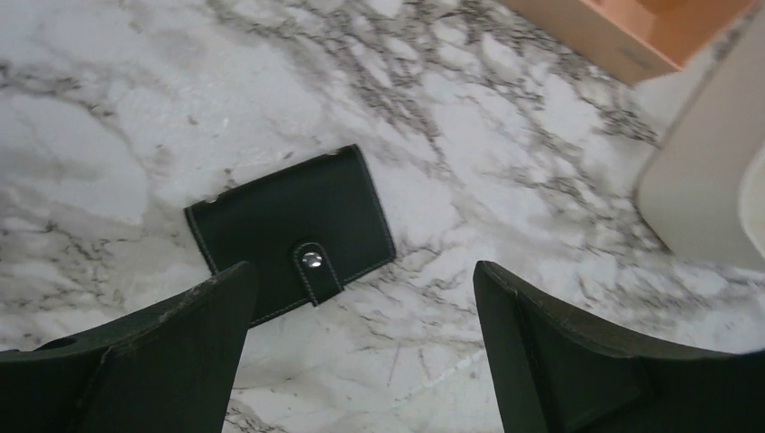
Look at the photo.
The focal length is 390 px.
### What width must the gripper clear to close on the card holder? Give it in inches. Answer in JSON.
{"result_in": 4.0}

### Depth estimate for the card holder, please. Give it in inches. Answer in JSON.
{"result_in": 8.8}

